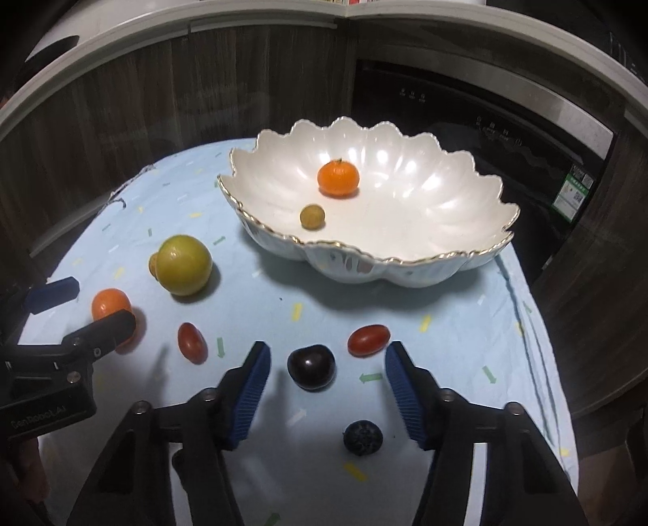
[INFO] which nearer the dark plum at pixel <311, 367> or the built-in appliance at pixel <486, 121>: the dark plum
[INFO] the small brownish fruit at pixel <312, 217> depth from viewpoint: 9 inches
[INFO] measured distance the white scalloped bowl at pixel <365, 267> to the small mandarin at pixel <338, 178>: 6 inches
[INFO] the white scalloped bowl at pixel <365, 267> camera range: 5 inches
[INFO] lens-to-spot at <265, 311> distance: 7 inches
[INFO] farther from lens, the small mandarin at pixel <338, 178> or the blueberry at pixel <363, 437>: the small mandarin
